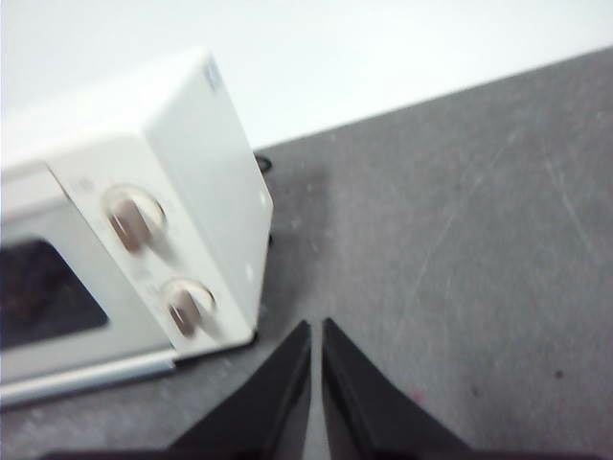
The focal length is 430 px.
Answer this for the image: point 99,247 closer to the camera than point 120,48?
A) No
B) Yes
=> B
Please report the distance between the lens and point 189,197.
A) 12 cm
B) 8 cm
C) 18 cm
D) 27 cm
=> D
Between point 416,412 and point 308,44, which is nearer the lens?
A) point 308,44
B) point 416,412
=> B
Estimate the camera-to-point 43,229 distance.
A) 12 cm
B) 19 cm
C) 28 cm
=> C
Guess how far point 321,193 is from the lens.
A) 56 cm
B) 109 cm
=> A
